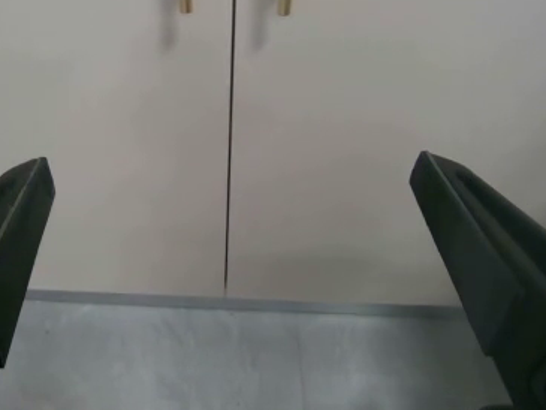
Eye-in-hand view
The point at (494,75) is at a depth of 452 mm.
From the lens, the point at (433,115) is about 478 mm away.
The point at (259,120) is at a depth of 469 mm.
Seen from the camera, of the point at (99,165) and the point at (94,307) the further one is the point at (94,307).
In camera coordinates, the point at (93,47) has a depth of 406 mm.
